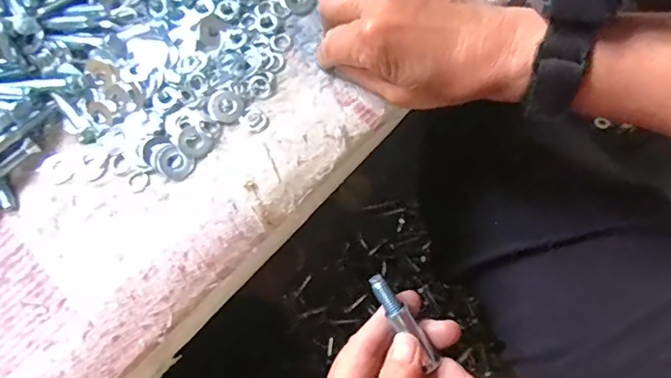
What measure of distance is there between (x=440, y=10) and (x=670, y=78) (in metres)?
0.119

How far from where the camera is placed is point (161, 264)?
29.5cm

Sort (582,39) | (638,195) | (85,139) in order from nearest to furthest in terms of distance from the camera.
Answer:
(582,39) < (85,139) < (638,195)

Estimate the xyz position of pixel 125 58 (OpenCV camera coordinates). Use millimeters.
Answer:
(-140, -87, 348)

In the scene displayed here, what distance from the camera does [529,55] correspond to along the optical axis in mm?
257

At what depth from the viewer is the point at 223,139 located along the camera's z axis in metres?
0.329

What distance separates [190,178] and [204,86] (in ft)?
0.211

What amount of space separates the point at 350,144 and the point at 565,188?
0.180m

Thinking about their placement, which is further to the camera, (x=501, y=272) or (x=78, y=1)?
(x=501, y=272)

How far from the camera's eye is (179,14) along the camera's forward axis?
36.1 cm

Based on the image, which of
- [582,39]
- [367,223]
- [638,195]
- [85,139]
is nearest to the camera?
[582,39]

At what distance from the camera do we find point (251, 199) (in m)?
0.305

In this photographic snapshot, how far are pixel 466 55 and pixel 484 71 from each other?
0.013 meters

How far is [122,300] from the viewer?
0.291 metres

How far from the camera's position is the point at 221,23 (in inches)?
14.07

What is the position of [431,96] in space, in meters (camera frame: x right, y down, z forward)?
(0.054, -0.051, 0.280)

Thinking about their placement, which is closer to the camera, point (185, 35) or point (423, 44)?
point (423, 44)

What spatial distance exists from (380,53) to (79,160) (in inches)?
8.23

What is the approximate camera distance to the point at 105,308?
11.43 inches

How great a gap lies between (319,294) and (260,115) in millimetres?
482

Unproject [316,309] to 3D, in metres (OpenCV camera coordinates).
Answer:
(-0.029, 0.183, 0.759)

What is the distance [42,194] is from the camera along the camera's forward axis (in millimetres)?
330

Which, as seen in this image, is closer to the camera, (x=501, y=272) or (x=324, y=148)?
(x=324, y=148)
